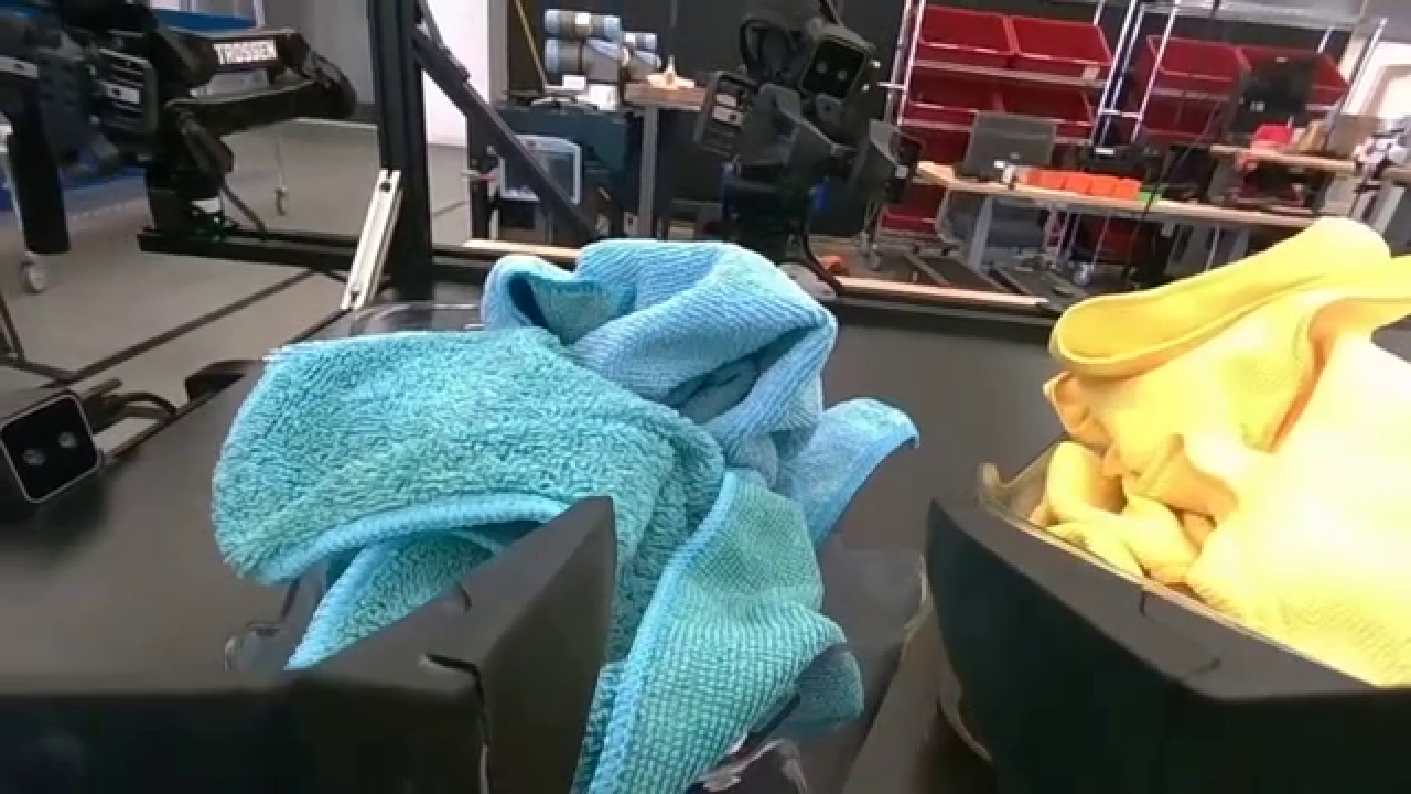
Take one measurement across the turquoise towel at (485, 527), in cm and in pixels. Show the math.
Actual size ≈ 19.4 cm
Edges: (235, 420), (855, 686)
Apparent size = √((855 − 235)² + (686 − 420)²) = 675 px
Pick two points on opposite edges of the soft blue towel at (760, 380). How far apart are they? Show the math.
Actual size ≈ 12.5 cm
Edges: (578, 261), (880, 459)
Apparent size = √((880 − 578)² + (459 − 261)²) = 361 px
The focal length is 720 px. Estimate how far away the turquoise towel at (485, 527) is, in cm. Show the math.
Distance = focal length × actual size ÷ apparent size = 720 × 19.4 ÷ 675 = 20.7 cm
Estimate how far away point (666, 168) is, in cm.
272.3
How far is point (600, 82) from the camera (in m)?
2.705
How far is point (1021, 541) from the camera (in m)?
0.089
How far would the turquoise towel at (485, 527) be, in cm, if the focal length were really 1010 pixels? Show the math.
Distance = focal length × actual size ÷ apparent size = 1010 × 19.4 ÷ 675 = 29.0 cm
